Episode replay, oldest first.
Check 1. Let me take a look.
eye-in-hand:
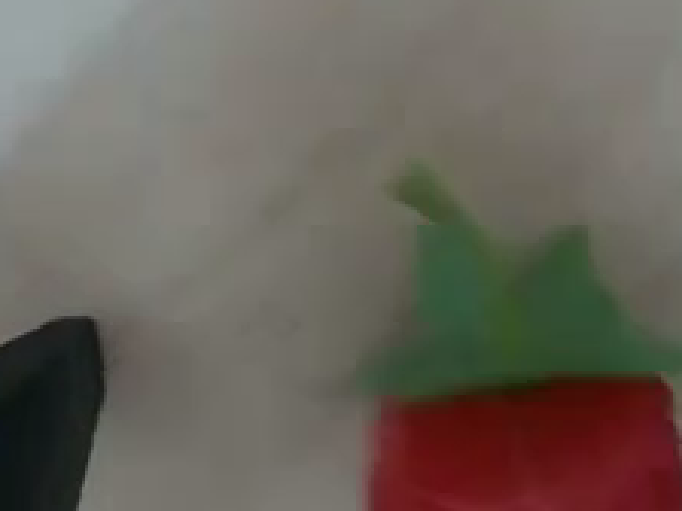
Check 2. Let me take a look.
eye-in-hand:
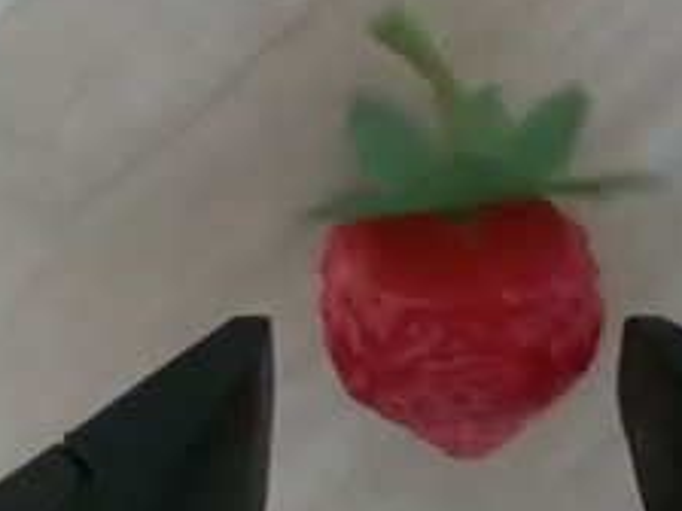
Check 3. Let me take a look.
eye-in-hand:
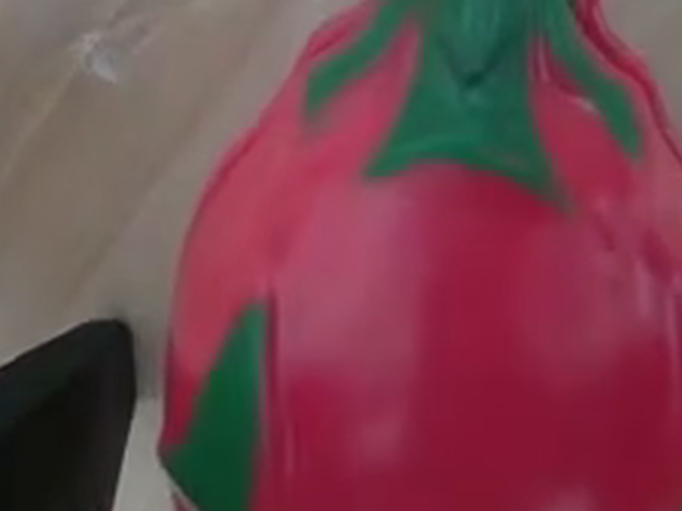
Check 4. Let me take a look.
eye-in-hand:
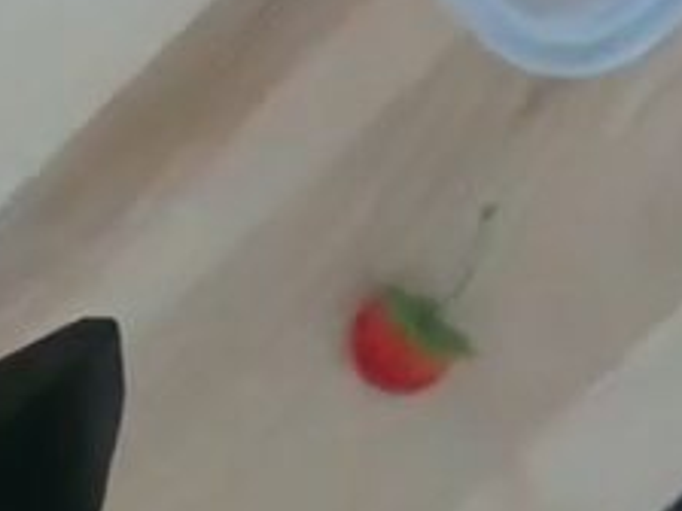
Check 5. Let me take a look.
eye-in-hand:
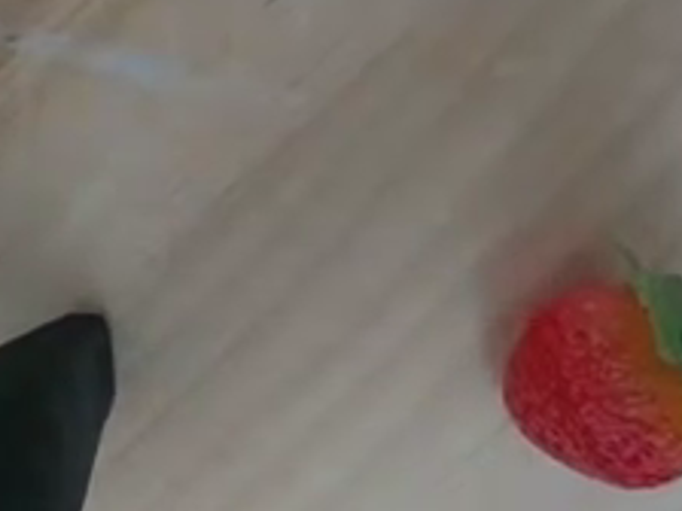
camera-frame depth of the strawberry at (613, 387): 10.4 centimeters
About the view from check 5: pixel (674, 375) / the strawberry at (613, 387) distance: 0.6 centimeters
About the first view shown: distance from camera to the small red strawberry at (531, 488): 8.6 centimeters
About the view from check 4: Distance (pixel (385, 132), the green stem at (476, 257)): 4.0 centimeters
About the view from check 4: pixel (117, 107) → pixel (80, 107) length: 0.8 centimeters
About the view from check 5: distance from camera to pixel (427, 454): 12.0 centimeters
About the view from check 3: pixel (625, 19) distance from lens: 9.9 centimeters
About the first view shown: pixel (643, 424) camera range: 9.0 centimeters
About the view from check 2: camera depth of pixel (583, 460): 13.1 centimeters
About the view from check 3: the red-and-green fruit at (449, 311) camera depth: 6.1 centimeters
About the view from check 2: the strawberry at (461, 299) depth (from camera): 10.1 centimeters
